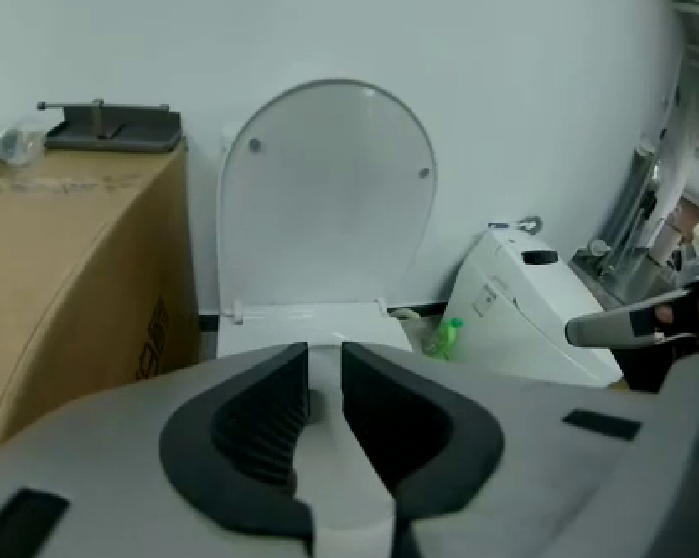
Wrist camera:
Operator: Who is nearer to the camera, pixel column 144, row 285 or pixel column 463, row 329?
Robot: pixel column 144, row 285
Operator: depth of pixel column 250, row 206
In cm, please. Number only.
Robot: 33.2
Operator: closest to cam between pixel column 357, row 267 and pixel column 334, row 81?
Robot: pixel column 334, row 81
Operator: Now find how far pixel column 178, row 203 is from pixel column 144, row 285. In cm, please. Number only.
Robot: 22.2
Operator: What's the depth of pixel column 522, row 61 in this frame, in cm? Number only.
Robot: 49.1
